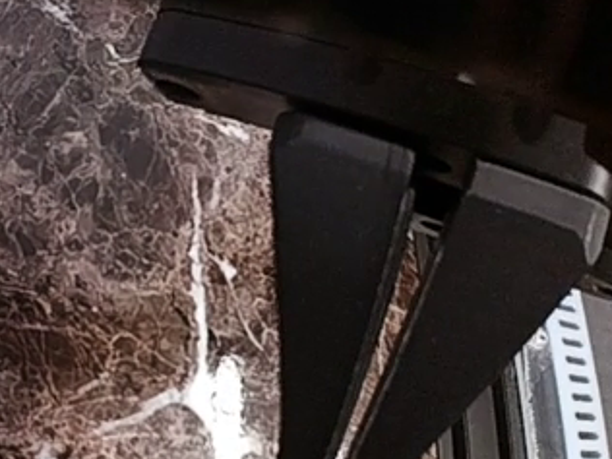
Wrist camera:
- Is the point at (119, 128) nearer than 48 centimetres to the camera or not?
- Yes
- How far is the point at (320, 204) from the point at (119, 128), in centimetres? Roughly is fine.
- Approx. 22 centimetres
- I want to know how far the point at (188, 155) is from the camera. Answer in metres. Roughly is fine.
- Approx. 0.30 metres
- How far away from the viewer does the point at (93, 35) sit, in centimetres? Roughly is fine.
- Approx. 31 centimetres
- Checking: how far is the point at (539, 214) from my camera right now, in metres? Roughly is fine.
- Approx. 0.08 metres
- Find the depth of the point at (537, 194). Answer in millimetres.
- Approx. 84 millimetres
